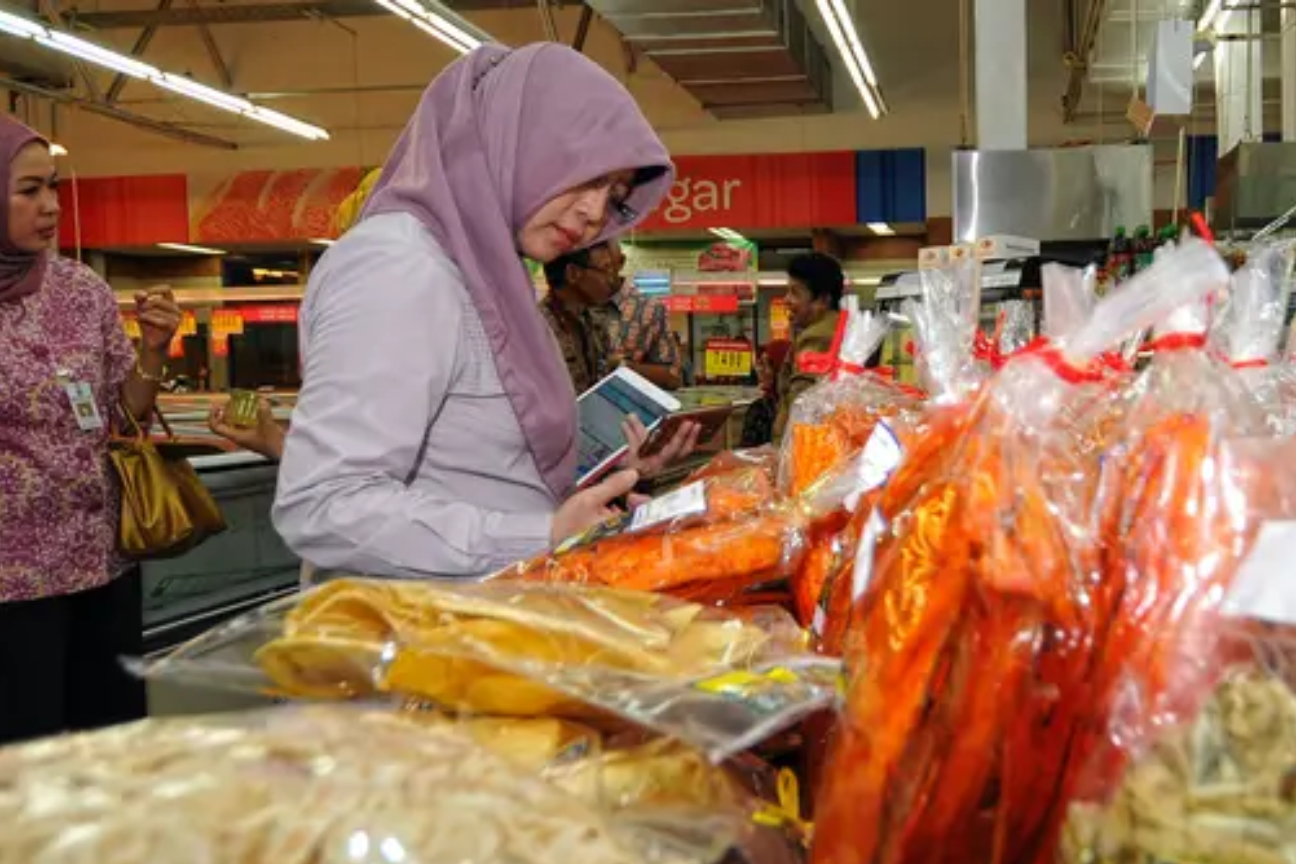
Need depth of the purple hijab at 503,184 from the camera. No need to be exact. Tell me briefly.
1.7 m from the camera.
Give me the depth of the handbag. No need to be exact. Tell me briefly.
2.4 m or so.
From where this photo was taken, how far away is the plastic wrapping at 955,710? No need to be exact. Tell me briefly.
It's about 0.8 m away.
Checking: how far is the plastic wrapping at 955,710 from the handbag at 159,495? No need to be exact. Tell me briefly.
They're about 1.9 m apart.
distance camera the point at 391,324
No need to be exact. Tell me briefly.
That's 1.6 m.
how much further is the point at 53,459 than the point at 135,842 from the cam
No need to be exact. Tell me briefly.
The point at 53,459 is 1.5 m farther back.
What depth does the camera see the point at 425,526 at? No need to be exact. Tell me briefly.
Depth: 1.6 m.
